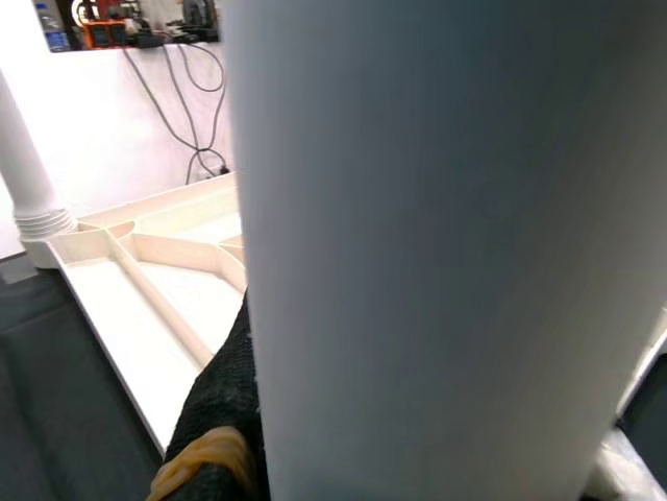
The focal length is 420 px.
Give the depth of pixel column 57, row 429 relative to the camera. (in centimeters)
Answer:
25.4 cm
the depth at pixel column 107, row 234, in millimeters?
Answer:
407 mm
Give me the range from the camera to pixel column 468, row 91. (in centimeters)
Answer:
4.0 cm
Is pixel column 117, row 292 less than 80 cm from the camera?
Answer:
Yes
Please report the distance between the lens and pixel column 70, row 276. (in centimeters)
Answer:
34.3 cm
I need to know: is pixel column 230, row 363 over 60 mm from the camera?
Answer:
Yes
